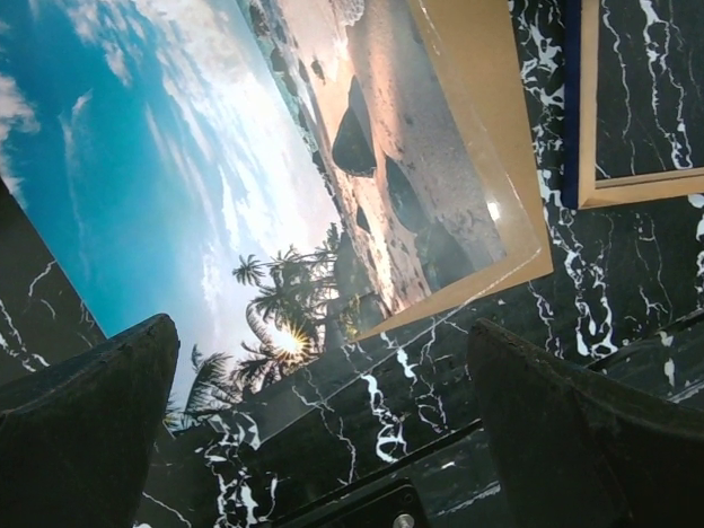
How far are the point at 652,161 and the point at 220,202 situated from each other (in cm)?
36.9

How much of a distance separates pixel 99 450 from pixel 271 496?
34.6 cm

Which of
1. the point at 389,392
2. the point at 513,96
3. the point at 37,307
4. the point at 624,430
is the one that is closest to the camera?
the point at 624,430

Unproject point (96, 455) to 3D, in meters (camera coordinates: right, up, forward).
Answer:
(-0.052, -0.039, 0.095)

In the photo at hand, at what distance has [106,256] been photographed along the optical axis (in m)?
0.330

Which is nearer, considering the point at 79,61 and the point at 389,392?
the point at 79,61

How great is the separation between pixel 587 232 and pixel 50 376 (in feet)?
1.416

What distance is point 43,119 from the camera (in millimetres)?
304

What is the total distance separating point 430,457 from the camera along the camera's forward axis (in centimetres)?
43.8

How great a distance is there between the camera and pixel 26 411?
73 millimetres

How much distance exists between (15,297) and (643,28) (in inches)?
20.60

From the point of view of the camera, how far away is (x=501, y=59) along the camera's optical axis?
0.375 metres

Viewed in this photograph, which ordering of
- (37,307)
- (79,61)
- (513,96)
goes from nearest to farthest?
(79,61) → (37,307) → (513,96)

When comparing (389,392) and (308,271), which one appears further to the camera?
(389,392)

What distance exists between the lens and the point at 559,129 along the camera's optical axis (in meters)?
0.404

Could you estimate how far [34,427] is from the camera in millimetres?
74

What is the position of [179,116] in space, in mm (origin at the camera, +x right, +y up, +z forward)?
(-117, 100, 325)

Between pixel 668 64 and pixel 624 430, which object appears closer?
pixel 624 430

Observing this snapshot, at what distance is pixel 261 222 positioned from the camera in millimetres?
353

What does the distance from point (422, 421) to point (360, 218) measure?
7.41 inches

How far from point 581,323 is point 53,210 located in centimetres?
43.8

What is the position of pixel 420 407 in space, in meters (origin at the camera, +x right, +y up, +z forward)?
(0.058, -0.124, 0.423)

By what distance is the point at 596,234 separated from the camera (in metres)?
0.434
